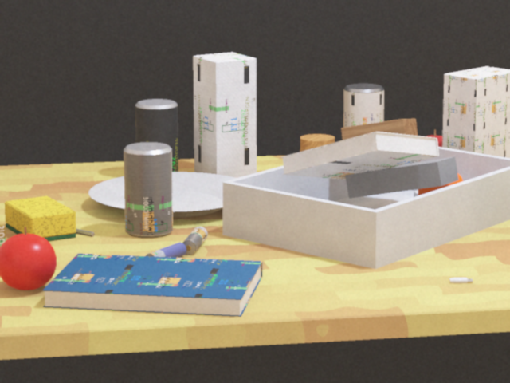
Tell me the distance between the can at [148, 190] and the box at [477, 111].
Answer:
1.8ft.
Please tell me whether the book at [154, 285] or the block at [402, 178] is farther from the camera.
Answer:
The block.
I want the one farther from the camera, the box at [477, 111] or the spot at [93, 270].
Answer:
The box at [477, 111].
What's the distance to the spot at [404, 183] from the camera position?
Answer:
7.6ft.
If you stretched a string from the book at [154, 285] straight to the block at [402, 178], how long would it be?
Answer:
1.6ft.
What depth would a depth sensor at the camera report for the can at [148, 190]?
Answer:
7.4ft.
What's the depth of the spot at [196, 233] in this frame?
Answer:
7.3ft.
